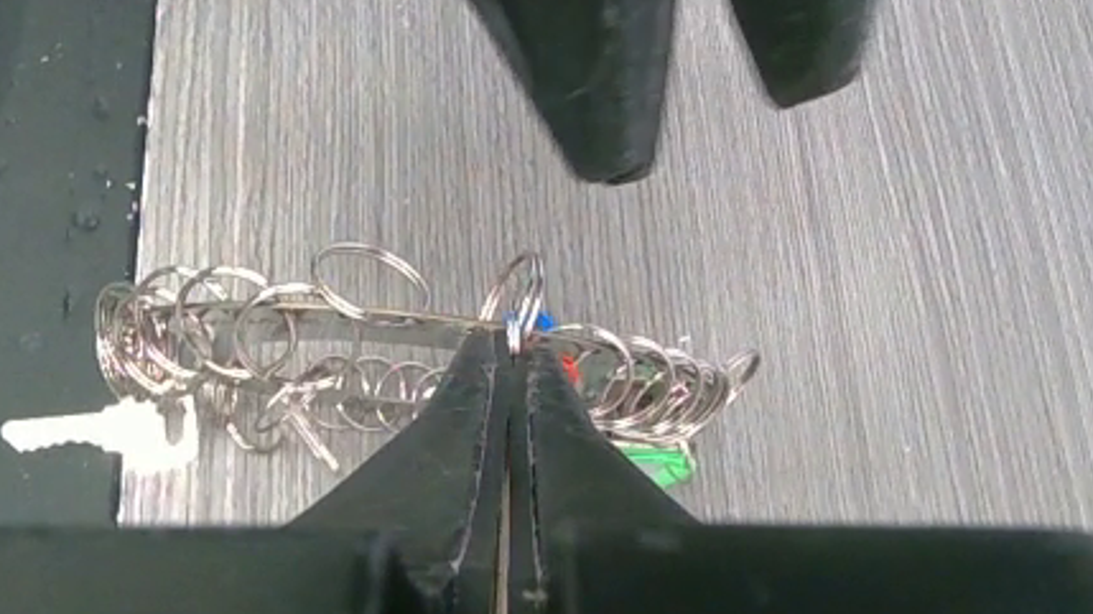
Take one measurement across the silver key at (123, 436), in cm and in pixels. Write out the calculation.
Real size: about 5.3 cm
Edge pixels: (3, 436), (197, 436)
Size in pixels = 197 - 3 = 194 px
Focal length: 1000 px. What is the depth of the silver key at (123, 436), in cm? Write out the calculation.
Distance = focal length * real size / size in pixels = 1000 * 5.3 / 194 = 27.3 cm
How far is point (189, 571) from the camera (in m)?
0.034
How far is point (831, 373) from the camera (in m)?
0.338
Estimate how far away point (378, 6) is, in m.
0.346
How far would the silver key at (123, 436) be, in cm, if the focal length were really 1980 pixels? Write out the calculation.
Distance = focal length * real size / size in pixels = 1980 * 5.3 / 194 = 54.1 cm
